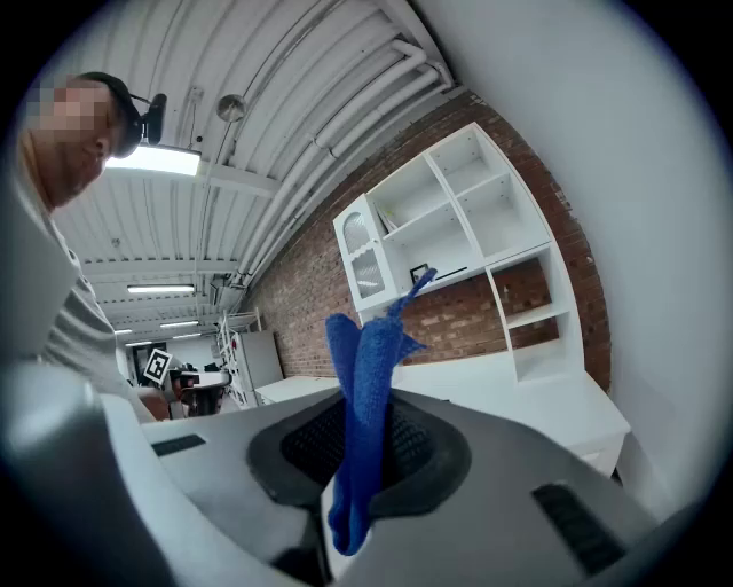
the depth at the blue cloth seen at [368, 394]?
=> about 0.08 metres
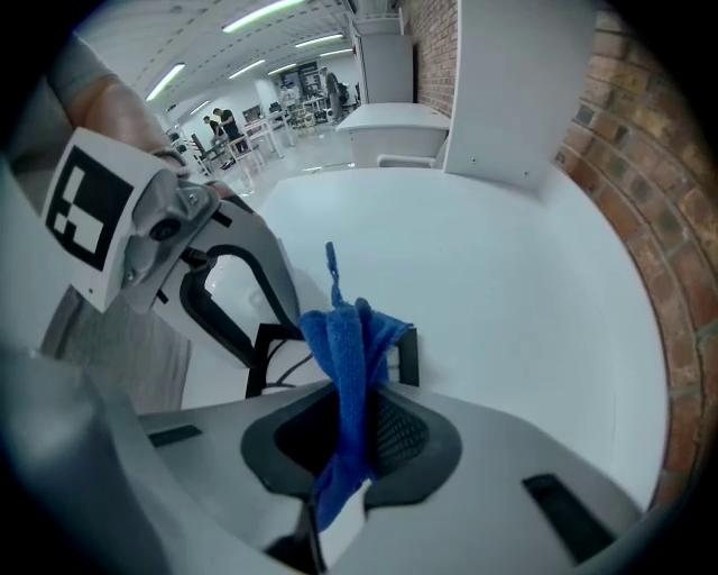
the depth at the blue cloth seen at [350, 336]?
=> about 0.09 metres
